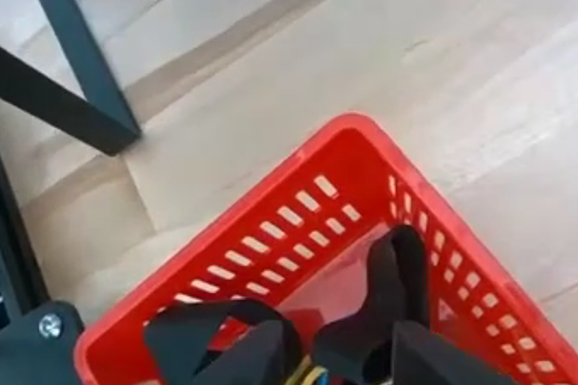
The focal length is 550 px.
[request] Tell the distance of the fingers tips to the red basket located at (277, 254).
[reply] 77 mm
